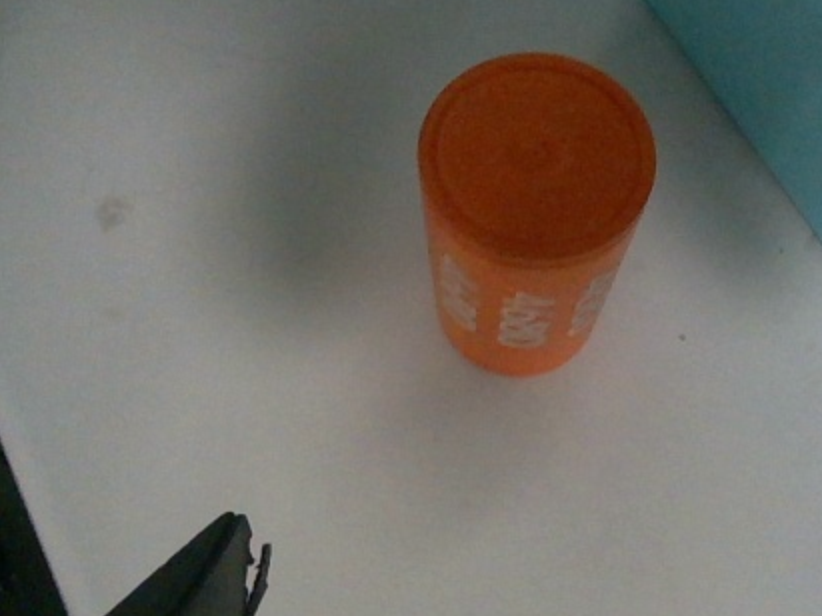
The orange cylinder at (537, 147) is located 7.7 cm from the end effector's fingertips.
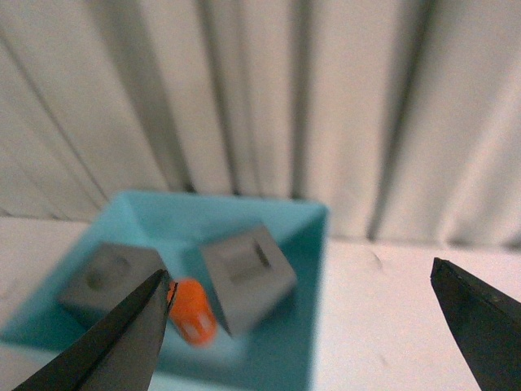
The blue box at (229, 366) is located 31.6 cm from the end effector's fingertips.
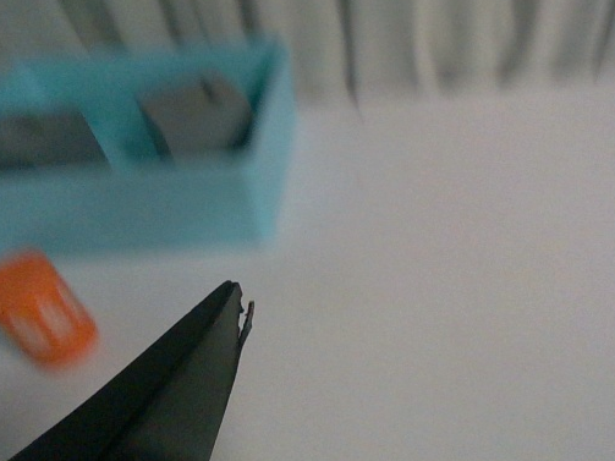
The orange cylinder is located 32.9 cm from the end effector's fingertips.
